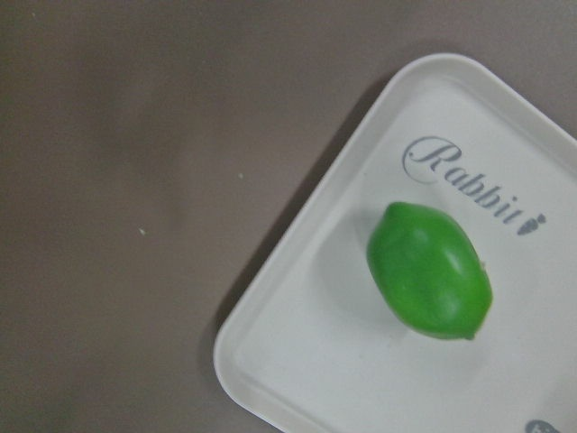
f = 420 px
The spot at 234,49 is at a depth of 21 centimetres.
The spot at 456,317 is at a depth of 20 centimetres.
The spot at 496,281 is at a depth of 24 centimetres.
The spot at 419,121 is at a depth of 22 centimetres.
